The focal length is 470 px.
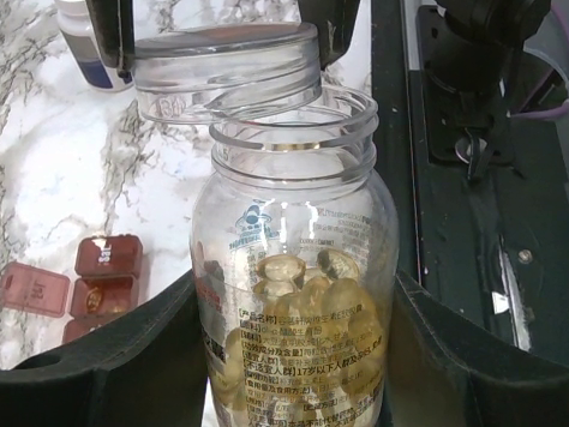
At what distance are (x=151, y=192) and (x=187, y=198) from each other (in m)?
0.029

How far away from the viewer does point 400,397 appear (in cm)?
11.1

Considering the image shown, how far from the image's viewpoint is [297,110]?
93 mm

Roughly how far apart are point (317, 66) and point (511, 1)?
0.279 m

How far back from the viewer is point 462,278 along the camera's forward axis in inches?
13.02

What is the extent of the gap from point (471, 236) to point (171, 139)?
0.832 feet

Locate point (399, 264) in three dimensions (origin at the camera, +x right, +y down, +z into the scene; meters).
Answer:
(0.085, 0.038, 0.342)

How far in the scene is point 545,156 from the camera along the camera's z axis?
14.97 inches

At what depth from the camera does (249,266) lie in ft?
0.331

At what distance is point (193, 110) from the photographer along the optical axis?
0.293 feet

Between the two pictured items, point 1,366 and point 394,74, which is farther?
point 394,74

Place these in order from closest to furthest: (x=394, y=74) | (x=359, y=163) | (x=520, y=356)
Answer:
(x=520, y=356), (x=359, y=163), (x=394, y=74)

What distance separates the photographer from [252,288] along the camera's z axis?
102mm

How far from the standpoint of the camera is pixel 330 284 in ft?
0.330

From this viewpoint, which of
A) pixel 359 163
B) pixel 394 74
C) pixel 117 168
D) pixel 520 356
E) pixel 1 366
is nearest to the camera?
pixel 520 356

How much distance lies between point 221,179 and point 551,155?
37.0 cm

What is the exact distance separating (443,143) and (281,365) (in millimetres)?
323

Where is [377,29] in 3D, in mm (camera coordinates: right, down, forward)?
(94, -187, 470)

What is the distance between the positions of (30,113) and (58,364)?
400 millimetres

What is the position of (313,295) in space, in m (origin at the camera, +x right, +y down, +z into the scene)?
(0.006, 0.018, 0.100)

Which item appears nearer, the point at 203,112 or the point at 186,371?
the point at 203,112

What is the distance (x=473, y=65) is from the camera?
37.9 cm

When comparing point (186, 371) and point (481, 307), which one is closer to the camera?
point (186, 371)
